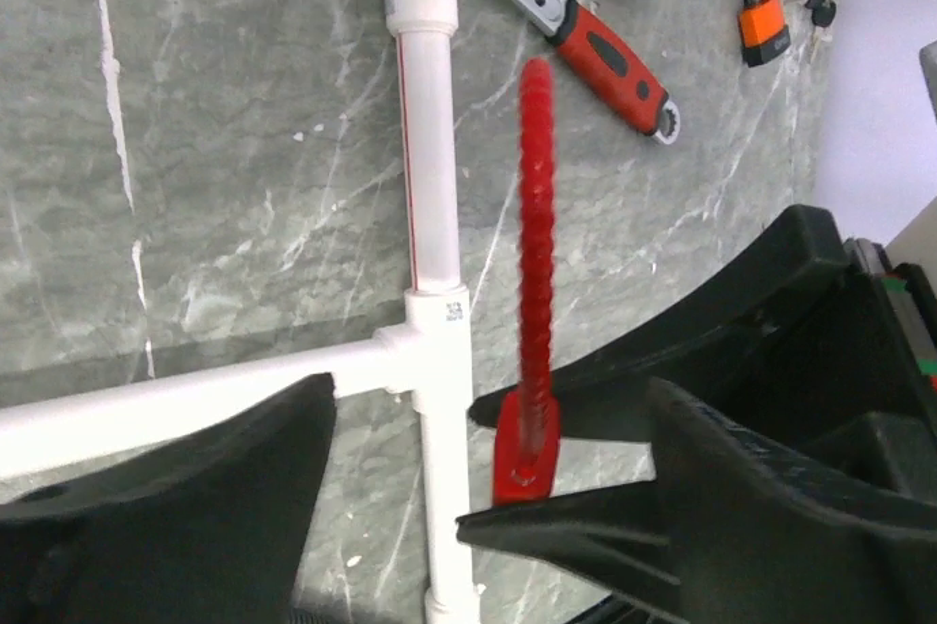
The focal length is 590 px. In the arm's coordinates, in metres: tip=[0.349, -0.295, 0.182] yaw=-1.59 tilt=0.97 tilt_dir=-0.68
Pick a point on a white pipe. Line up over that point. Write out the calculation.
White pipe: at (6, 443)
Spot straight below the gripper: (263, 306)
Gap right in the image ≈ -0.096 m
Gap up in the image ≈ -0.036 m
Image right, in the arm's axes = (cos(yaw), sin(yaw)) = (cos(-1.59), sin(-1.59)) = (-0.019, -1.000)
Image up, in the arm's axes = (-sin(yaw), cos(yaw)) = (1.000, -0.019)
Move = gap right × image right + gap up × image up = -0.096 × (-0.019, -1.000) + (-0.036) × (1.000, -0.019) = (-0.034, 0.097) m
Target = tip + move = (0.349, -0.295) + (-0.034, 0.097) = (0.315, -0.198) m
Distance to move = √((-0.034)² + 0.097²) = 0.103 m
Lined up before the move (within 0.02 m)? 0.103 ≥ 0.02, so no
